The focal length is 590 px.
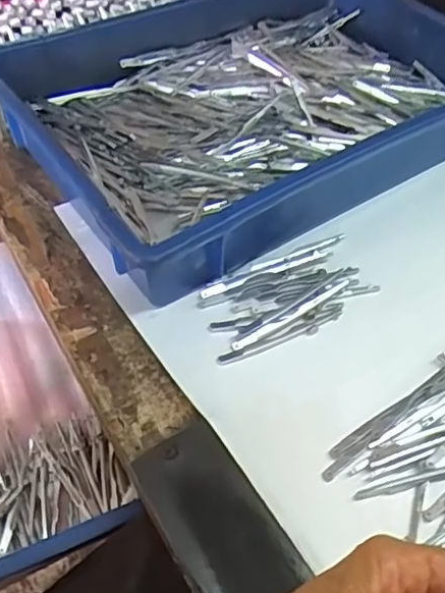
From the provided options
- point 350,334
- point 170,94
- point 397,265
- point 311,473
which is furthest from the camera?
point 170,94

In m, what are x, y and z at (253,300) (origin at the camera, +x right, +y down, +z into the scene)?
(0.023, 0.003, 0.438)

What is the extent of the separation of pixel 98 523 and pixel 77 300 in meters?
0.164

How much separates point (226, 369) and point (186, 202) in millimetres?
157

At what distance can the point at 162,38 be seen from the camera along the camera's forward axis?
58.1cm

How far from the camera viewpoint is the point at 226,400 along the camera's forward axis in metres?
0.386

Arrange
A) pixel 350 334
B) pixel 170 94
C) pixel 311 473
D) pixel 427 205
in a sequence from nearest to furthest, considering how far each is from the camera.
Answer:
pixel 311 473 < pixel 350 334 < pixel 427 205 < pixel 170 94

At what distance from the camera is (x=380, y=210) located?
51.3 cm

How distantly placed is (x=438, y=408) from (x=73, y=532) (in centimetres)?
27.4

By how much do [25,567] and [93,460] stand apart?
0.116 meters

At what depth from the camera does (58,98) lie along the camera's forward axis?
1.870 feet

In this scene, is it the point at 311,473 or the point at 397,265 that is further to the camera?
the point at 397,265

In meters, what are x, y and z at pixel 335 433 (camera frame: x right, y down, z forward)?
(0.073, 0.088, 0.372)

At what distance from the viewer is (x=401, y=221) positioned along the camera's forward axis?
50.3cm

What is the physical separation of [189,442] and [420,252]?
0.832ft

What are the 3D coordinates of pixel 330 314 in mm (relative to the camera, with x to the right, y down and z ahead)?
(81, 13, 432)

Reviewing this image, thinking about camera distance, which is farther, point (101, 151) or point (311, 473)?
point (101, 151)

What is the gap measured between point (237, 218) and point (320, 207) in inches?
4.54

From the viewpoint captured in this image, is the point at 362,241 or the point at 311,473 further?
the point at 362,241

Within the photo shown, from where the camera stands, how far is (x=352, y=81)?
1.804 ft

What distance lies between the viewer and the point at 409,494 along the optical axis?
13.68 inches

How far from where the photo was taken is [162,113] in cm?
56.2

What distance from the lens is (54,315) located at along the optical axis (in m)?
0.433
